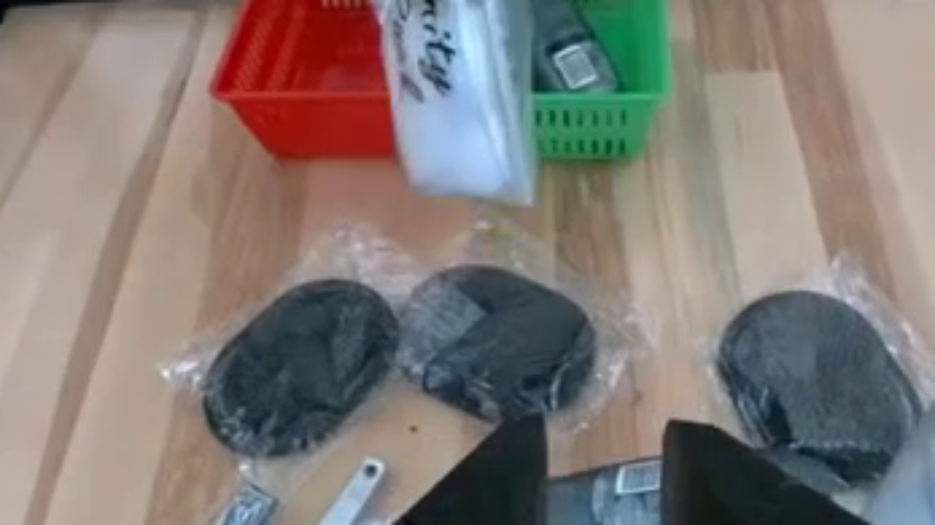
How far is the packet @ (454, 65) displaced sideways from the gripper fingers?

1.1 inches left.

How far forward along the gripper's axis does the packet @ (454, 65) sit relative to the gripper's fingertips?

5.5 inches.

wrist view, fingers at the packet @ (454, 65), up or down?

Up.

